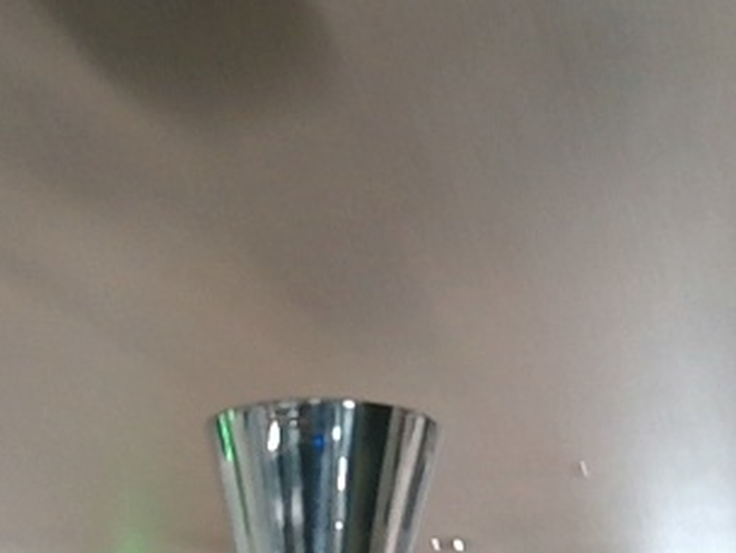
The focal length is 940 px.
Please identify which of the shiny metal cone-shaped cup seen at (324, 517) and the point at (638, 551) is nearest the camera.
Out of the shiny metal cone-shaped cup seen at (324, 517) and the point at (638, 551), closest to the camera is the shiny metal cone-shaped cup seen at (324, 517).

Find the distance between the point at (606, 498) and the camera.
From the viewpoint of this photo, the point at (606, 498) is 46.4 cm away.

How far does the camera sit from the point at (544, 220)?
In this image, the depth of the point at (544, 220) is roughly 21.4 cm.

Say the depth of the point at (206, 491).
The point at (206, 491) sits 42.5 cm from the camera.

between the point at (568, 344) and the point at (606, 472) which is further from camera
Of the point at (568, 344) and the point at (606, 472), the one farther from the camera is the point at (606, 472).

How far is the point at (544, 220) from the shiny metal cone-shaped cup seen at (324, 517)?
The Euclidean distance from the point at (544, 220) to the shiny metal cone-shaped cup seen at (324, 517) measures 10.4 cm.

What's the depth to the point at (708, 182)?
The camera is separated from the point at (708, 182) by 20.2 cm.

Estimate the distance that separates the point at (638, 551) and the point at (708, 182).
As the crow flies, the point at (638, 551) to the point at (708, 182) is 46.7 cm.

